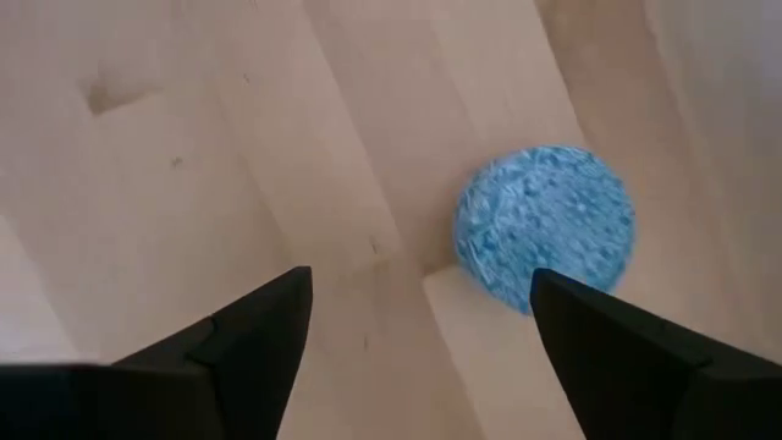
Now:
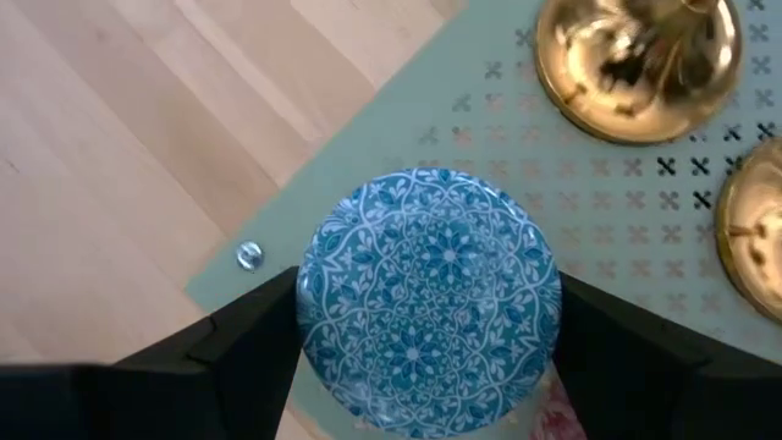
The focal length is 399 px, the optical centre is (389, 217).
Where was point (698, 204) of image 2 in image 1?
out of view
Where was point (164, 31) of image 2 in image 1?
out of view
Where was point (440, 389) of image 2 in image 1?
out of view
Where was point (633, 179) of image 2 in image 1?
out of view
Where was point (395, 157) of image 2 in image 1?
out of view
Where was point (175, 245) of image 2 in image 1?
out of view
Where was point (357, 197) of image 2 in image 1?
moved
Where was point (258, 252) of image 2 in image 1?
out of view
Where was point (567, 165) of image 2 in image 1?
out of view
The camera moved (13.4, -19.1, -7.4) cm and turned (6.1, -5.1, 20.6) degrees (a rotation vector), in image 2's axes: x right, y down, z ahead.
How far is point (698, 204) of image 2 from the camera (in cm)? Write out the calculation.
Match in image 1: out of view, so can't triangulate
Depth: about 12.4 cm
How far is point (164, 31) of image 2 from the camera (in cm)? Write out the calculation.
Match in image 1: out of view, so can't triangulate
Depth: about 26.4 cm
